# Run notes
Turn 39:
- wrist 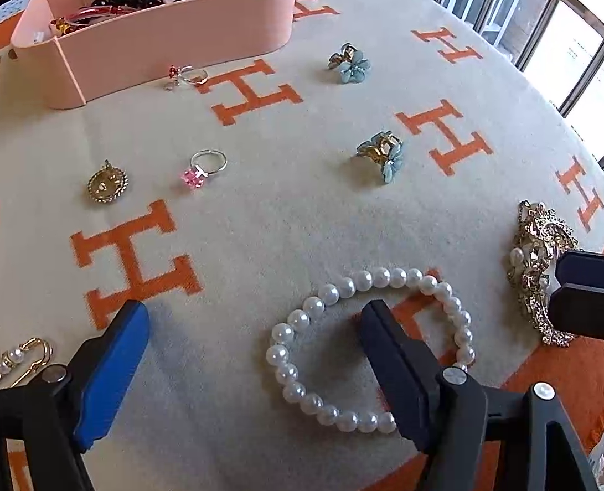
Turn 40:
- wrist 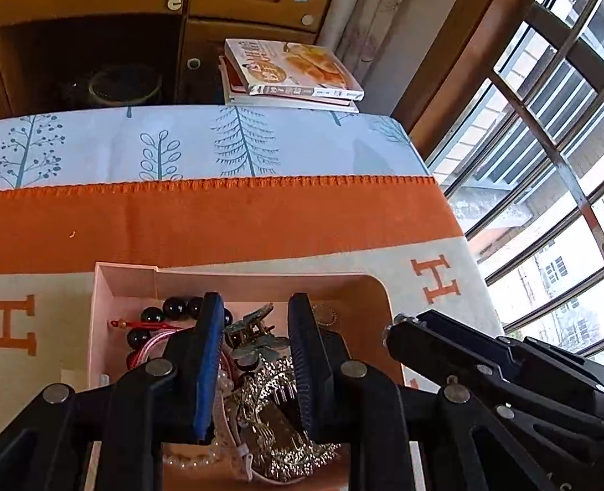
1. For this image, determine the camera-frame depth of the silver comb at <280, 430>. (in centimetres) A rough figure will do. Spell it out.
seventeen centimetres
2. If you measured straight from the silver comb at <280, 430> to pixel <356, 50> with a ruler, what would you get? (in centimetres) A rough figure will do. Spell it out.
eighty-seven centimetres
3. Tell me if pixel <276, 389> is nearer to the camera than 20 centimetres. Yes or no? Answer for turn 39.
yes
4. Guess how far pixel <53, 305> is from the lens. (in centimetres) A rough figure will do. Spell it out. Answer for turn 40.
eighteen centimetres
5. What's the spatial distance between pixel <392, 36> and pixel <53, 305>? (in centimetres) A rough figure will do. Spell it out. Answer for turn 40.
eighty-seven centimetres
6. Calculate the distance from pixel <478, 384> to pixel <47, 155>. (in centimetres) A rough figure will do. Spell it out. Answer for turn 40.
thirty-three centimetres
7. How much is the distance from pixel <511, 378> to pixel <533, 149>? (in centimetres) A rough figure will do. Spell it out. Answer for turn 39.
fifteen centimetres
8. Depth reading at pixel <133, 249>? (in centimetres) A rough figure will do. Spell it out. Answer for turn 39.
thirteen centimetres
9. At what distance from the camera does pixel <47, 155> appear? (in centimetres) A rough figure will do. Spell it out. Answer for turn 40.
twenty-three centimetres
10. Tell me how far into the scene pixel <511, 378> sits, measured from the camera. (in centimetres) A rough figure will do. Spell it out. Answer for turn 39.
twelve centimetres
